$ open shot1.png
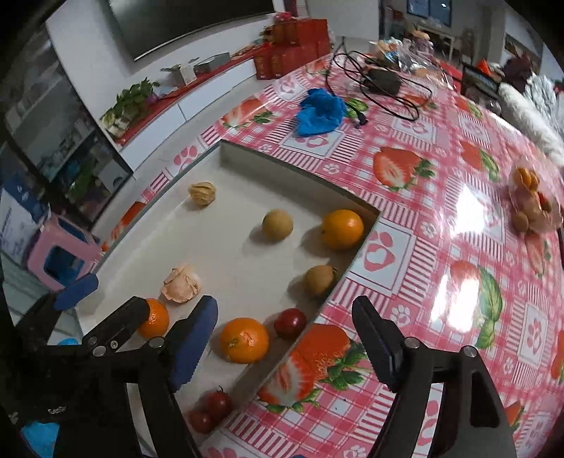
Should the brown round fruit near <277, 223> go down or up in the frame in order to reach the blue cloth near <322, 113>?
Up.
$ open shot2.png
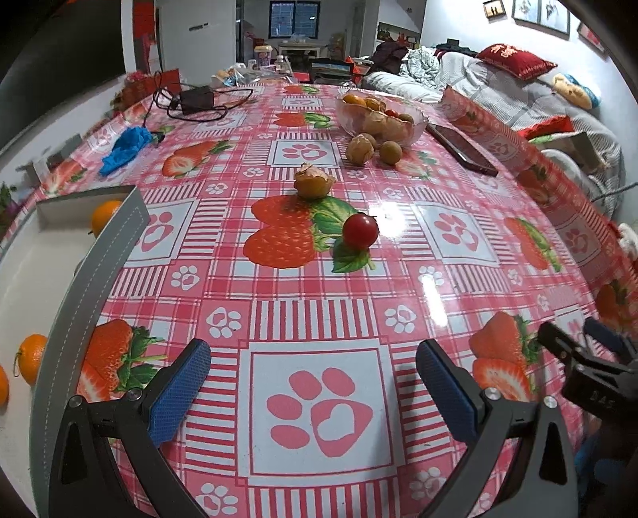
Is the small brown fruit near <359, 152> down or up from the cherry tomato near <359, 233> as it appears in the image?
Up.
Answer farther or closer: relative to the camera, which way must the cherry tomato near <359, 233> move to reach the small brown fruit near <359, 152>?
Farther.
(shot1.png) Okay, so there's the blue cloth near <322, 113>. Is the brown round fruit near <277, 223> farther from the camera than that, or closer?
Closer.
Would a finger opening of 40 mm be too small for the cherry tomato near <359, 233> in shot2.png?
No.
